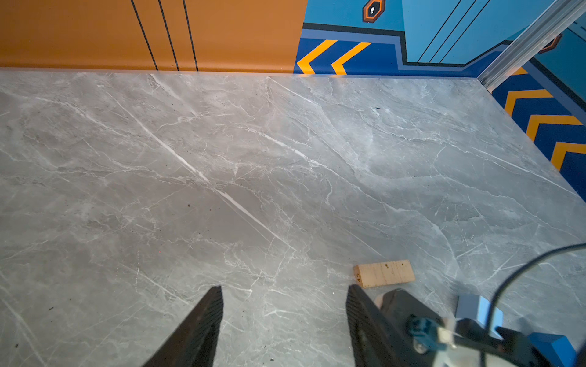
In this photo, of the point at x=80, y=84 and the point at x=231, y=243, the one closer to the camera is the point at x=231, y=243.
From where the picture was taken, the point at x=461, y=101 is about 499mm away.
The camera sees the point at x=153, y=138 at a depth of 307mm.
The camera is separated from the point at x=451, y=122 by 454mm.
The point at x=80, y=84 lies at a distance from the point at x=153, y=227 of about 268mm.
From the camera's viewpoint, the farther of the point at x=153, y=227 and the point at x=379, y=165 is the point at x=379, y=165.
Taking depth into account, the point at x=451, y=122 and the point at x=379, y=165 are 244mm apart.
